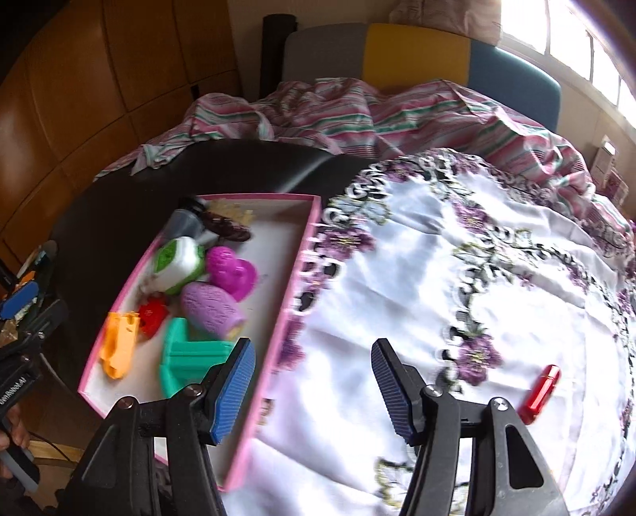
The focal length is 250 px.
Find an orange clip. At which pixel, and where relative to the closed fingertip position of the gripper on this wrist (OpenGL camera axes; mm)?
[119, 345], offset (-185, -29, -44)

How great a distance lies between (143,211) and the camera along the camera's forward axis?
36.9 cm

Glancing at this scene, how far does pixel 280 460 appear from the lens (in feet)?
0.468

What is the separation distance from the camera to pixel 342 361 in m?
0.191

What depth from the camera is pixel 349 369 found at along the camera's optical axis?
0.186m

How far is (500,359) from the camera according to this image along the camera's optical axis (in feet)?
0.579

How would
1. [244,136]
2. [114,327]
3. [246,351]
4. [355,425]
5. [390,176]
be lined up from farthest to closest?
[244,136] → [390,176] → [114,327] → [355,425] → [246,351]

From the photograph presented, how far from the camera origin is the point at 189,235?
0.256 meters

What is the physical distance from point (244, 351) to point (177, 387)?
103 mm

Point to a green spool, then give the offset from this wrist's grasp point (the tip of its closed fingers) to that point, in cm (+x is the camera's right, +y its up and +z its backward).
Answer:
(187,357), offset (-9.4, -2.3, -2.9)

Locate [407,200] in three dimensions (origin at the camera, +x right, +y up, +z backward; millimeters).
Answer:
(132, 108, -311)

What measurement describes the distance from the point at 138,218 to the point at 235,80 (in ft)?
4.189

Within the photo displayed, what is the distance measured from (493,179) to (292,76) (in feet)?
2.904

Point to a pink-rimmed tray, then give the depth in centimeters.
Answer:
(296, 274), 20.7 centimeters

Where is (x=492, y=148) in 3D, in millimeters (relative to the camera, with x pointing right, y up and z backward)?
(383, 274, -359)

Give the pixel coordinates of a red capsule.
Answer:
(541, 389)

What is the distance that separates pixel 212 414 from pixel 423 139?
24.64 inches

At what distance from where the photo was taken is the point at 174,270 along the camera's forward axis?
0.669ft

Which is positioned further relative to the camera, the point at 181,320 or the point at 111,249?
the point at 111,249

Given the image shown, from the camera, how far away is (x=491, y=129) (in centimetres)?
34.9

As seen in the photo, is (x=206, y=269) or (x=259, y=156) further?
(x=259, y=156)
